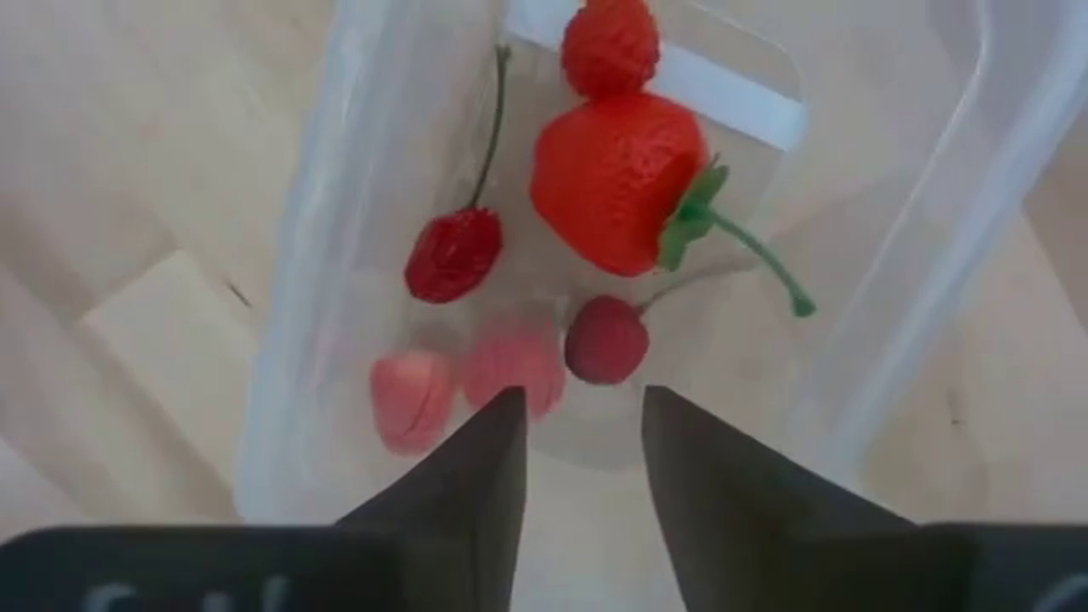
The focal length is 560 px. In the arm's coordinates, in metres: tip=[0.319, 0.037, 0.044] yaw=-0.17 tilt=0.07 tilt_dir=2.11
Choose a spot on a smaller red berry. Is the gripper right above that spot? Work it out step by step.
Smaller red berry: at (607, 45)
Where the gripper would land: (586, 328)
Offset right in the image ≈ 0.003 m
Offset up in the image ≈ 0.070 m
Image right, in the arm's axes = (cos(yaw), sin(yaw)) = (cos(-0.17), sin(-0.17)) = (0.986, -0.169)
Image up, in the arm's axes = (-sin(yaw), cos(yaw)) = (0.169, 0.986)
Move = offset right × image right + offset up × image up = 0.003 × (0.986, -0.169) + 0.070 × (0.169, 0.986) = (0.015, 0.069) m
Goal = tip + move = (0.319, 0.037) + (0.015, 0.069) = (0.334, 0.106) m
Length of the move = √(0.015² + 0.069²) = 0.071 m
Lined up (within 0.02 m)? 0.071 ≥ 0.02, so no
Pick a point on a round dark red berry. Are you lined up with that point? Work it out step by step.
Round dark red berry: at (606, 340)
Where the gripper would land: (586, 328)
Offset right in the image ≈ 0.006 m
Offset up in the image ≈ -0.003 m
Image right, in the arm's axes = (cos(yaw), sin(yaw)) = (cos(-0.17), sin(-0.17)) = (0.986, -0.169)
Image up, in the arm's axes = (-sin(yaw), cos(yaw)) = (0.169, 0.986)
Move = offset right × image right + offset up × image up = 0.006 × (0.986, -0.169) + (-0.003) × (0.169, 0.986) = (0.005, -0.004) m
Goal = tip + move = (0.319, 0.037) + (0.005, -0.004) = (0.324, 0.033) m
Length of the move = √(0.005² + (-0.004)²) = 0.006 m
Lined up (within 0.02 m)? 0.006 < 0.02, so yes
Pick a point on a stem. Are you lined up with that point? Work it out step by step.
Stem: at (492, 140)
Where the gripper would land: (586, 328)
Offset right in the image ≈ -0.026 m
Offset up in the image ≈ 0.049 m
Image right, in the arm's axes = (cos(yaw), sin(yaw)) = (cos(-0.17), sin(-0.17)) = (0.986, -0.169)
Image up, in the arm's axes = (-sin(yaw), cos(yaw)) = (0.169, 0.986)
Move = offset right × image right + offset up × image up = -0.026 × (0.986, -0.169) + 0.049 × (0.169, 0.986) = (-0.017, 0.053) m
Goal = tip + move = (0.319, 0.037) + (-0.017, 0.053) = (0.302, 0.090) m
Length of the move = √((-0.017)² + 0.053²) = 0.056 m
Lined up (within 0.02 m)? 0.056 ≥ 0.02, so no
